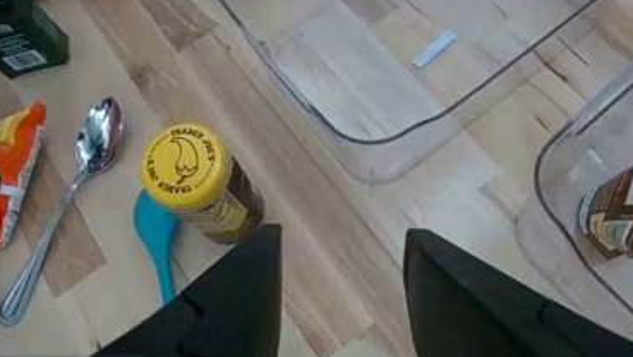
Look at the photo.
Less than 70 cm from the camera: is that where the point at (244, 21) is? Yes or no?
yes
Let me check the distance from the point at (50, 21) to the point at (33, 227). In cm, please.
roughly 16.9 cm
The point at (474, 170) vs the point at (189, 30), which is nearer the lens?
the point at (474, 170)
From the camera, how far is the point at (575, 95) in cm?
roughly 40.2 cm
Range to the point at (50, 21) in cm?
roughly 44.5 cm
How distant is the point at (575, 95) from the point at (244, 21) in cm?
roughly 26.0 cm
